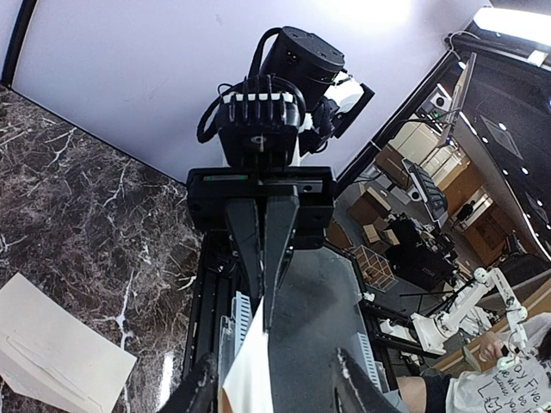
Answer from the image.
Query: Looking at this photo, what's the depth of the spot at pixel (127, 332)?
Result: 37.9 cm
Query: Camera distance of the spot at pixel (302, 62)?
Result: 19.3 cm
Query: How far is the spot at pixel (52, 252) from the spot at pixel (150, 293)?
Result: 18.0 cm
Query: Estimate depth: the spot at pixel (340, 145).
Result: 77.1 cm
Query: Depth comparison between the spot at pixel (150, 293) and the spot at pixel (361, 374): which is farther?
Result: the spot at pixel (150, 293)
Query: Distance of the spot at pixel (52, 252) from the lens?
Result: 38.0 cm
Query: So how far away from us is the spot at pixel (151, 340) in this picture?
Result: 39.6 cm
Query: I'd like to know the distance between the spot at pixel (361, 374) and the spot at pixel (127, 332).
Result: 41.0 cm
